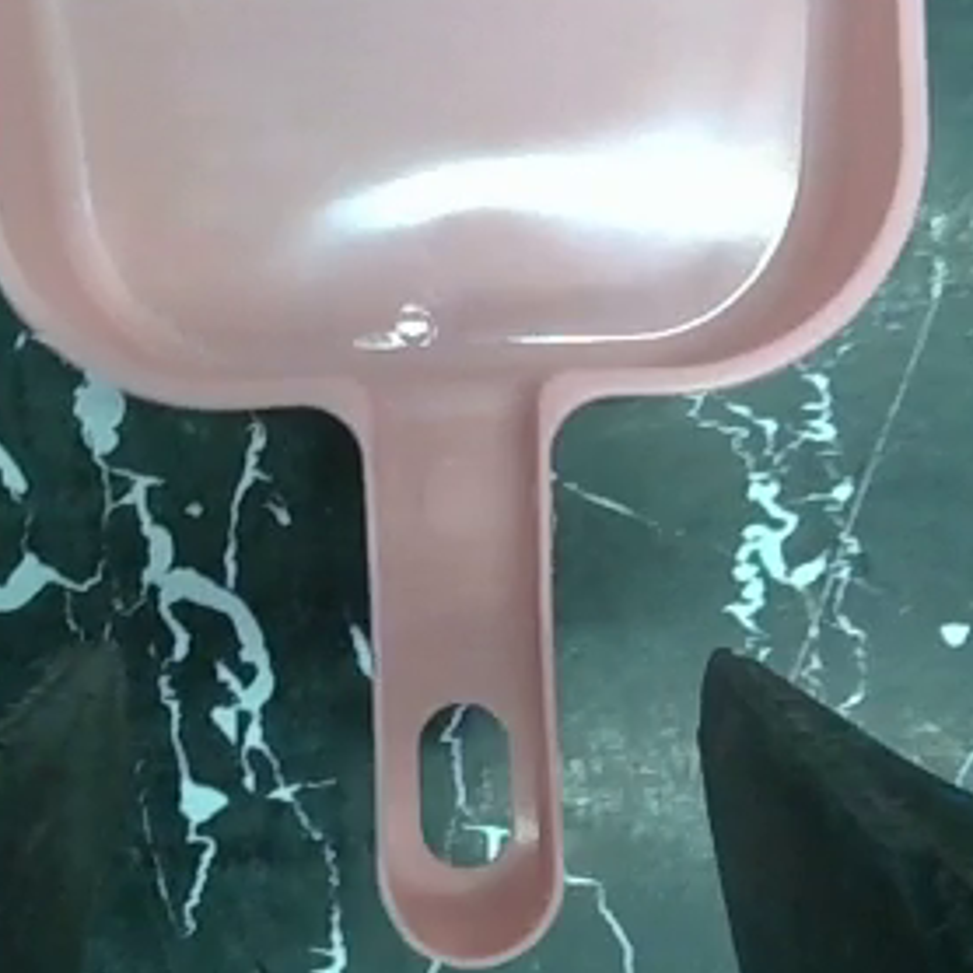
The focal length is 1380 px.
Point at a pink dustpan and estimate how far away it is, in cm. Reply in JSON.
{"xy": [446, 78], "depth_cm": 22.3}
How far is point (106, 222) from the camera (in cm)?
22.6
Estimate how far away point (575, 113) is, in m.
0.224
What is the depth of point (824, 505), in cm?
23.4
